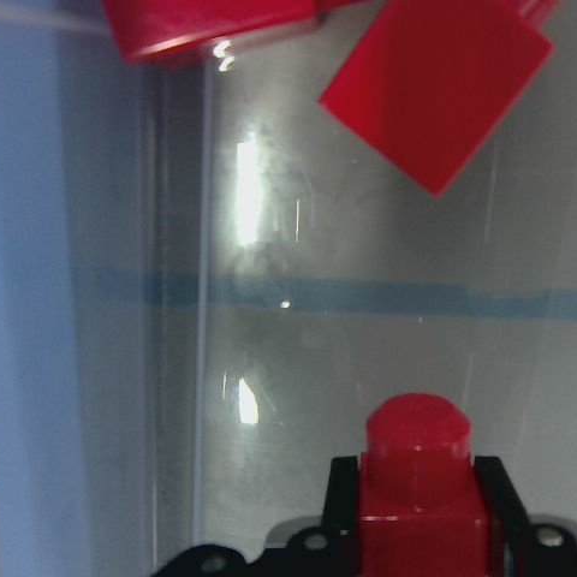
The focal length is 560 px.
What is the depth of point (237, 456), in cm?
17.7
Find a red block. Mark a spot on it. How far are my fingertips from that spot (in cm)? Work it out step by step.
Where the fingertips would meet: at (415, 490), depth ≈ 16.0 cm
Red block: at (421, 505), depth ≈ 13.0 cm
Forward = object depth - fingertip depth = 13.0 - 16.0 = -3.0 cm
Right of the fingertips ≈ -0.1 cm
Down from the fingertips ≈ -0.8 cm
Total distance = √(forward² + right² + down²) = √((-3.0)² + (-0.1)² + (-0.8)²) = 3.1 cm
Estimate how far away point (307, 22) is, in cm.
11.3
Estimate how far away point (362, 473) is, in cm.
14.3
